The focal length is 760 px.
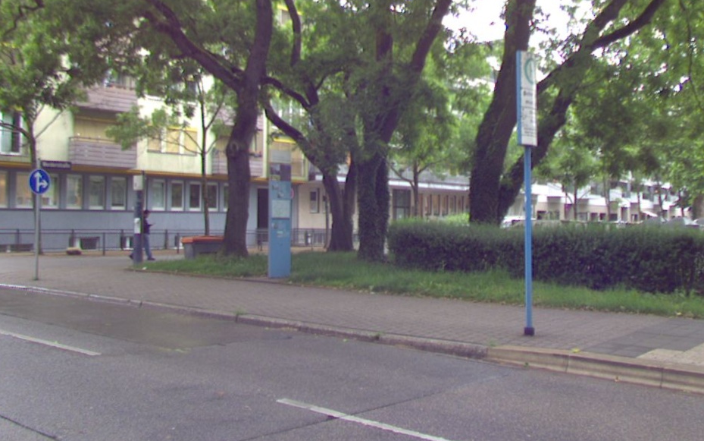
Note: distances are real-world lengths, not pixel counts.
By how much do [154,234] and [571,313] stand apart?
114 feet

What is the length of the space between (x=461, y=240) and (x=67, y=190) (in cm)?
2816

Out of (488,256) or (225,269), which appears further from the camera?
(225,269)

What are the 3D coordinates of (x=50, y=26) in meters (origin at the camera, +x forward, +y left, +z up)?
(25.38, 10.18, 6.35)

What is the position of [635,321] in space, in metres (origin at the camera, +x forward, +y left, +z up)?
(10.25, -3.84, -1.32)

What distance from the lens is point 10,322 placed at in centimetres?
1104

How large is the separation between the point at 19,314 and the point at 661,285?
1103 centimetres

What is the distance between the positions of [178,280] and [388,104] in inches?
274

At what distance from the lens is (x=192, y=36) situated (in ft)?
75.6

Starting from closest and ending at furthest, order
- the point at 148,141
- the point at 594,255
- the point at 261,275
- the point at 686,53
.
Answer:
1. the point at 594,255
2. the point at 261,275
3. the point at 686,53
4. the point at 148,141

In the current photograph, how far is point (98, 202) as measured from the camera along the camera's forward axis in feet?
132

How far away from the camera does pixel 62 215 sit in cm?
3839

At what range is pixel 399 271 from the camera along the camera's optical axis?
17.7m

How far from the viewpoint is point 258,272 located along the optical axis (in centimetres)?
1789

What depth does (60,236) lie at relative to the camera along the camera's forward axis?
31.2 meters

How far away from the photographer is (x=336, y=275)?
15602 millimetres

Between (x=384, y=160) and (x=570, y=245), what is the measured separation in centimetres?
699

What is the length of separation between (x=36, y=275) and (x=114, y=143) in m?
20.6

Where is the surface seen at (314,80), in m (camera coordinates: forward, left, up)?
(22.82, 1.14, 4.14)

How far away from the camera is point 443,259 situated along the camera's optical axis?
54.7 ft

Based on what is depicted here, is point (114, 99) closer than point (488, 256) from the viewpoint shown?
No

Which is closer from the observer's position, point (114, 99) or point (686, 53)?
point (686, 53)

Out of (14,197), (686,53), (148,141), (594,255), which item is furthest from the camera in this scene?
(148,141)
